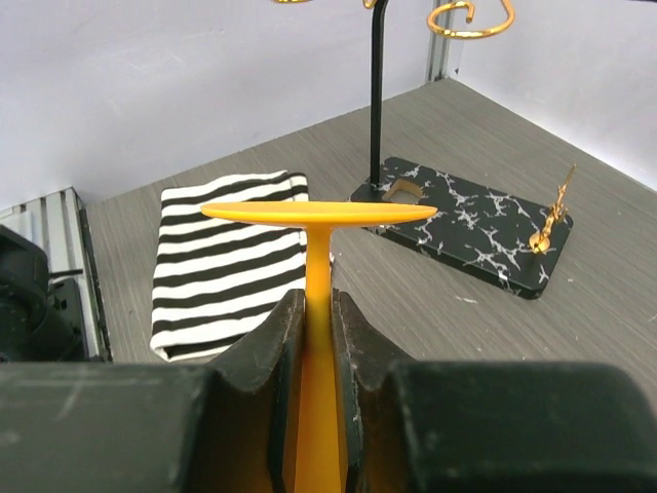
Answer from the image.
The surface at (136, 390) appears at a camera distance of 3.3 centimetres.
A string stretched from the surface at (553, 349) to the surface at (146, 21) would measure 65.2 centimetres.
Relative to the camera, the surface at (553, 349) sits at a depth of 40.0 centimetres.
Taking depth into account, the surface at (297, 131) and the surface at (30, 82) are 38.7 centimetres apart.
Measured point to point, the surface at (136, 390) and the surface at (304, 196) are 55.5 centimetres apart.
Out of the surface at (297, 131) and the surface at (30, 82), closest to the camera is the surface at (30, 82).
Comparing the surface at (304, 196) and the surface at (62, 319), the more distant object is the surface at (304, 196).
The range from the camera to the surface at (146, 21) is 55.3 centimetres.
